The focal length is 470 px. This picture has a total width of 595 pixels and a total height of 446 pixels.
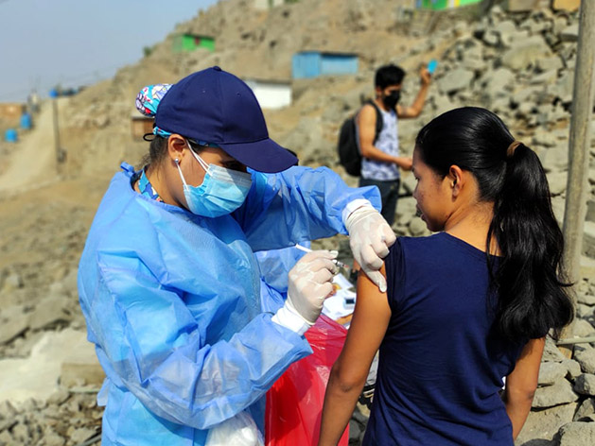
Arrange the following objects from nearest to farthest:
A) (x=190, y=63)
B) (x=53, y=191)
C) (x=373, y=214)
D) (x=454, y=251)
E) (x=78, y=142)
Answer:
(x=454, y=251)
(x=373, y=214)
(x=53, y=191)
(x=78, y=142)
(x=190, y=63)

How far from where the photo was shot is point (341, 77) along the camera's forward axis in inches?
819

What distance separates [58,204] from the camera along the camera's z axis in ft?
54.4

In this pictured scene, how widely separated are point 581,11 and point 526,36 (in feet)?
24.9

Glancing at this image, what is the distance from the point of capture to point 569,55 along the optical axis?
7.45 m

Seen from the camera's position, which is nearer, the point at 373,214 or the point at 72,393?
the point at 373,214

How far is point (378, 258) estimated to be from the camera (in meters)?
1.23

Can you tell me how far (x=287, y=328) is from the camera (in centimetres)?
140

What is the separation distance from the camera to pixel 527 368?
1425 mm

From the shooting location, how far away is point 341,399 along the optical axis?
135 cm

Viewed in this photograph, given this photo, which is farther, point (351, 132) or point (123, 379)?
point (351, 132)

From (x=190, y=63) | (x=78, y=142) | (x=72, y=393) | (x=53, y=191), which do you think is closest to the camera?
(x=72, y=393)

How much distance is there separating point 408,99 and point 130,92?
2358cm

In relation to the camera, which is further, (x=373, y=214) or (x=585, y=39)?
(x=585, y=39)

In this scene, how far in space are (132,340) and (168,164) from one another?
0.60m

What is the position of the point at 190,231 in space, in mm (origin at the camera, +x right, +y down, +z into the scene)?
(-353, 30, 1568)

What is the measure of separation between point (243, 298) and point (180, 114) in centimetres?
63

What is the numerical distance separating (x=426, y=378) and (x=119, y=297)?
851mm

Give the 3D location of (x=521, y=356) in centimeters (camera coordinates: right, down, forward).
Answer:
(68, 41, 140)

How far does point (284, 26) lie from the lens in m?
34.7

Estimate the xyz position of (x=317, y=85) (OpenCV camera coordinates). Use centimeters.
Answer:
(94, -644, 2193)

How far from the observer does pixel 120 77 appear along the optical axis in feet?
106

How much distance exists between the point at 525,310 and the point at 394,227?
3895 mm
